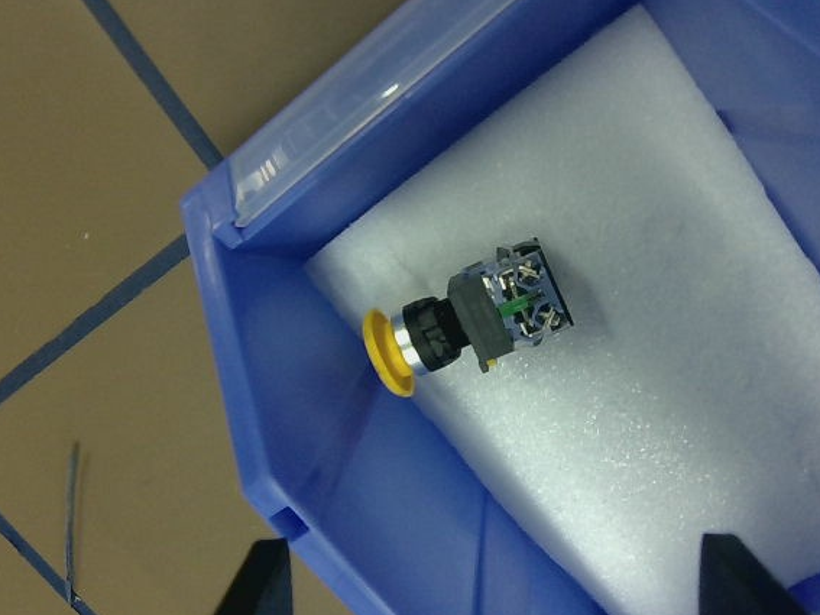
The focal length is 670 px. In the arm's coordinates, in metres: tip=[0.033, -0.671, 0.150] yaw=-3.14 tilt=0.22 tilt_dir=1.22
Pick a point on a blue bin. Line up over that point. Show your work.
Blue bin: at (352, 475)
Where the gripper would land: (489, 363)
Error right in the image ≈ -0.044 m
Error up in the image ≈ -0.013 m
Image right, in the arm's axes = (cos(yaw), sin(yaw)) = (cos(-3.14), sin(-3.14)) = (-1.000, -0.002)
Image up, in the arm's axes = (-sin(yaw), cos(yaw)) = (0.002, -1.000)
Move = error right × image right + error up × image up = -0.044 × (-1.000, -0.002) + (-0.013) × (0.002, -1.000) = (0.044, 0.013) m
Target = tip + move = (0.033, -0.671) + (0.044, 0.013) = (0.077, -0.658) m
Length of the move = √(0.044² + 0.013²) = 0.046 m
Already lined up (within 0.02 m)? 0.046 ≥ 0.02, so no
